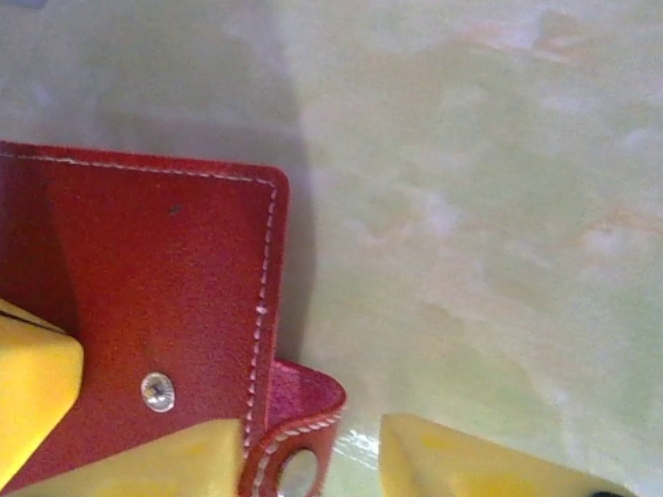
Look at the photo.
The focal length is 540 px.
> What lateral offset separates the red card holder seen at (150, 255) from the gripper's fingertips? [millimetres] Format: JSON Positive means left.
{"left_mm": 34}
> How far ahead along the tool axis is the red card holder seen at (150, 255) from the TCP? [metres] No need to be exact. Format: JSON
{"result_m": 0.03}
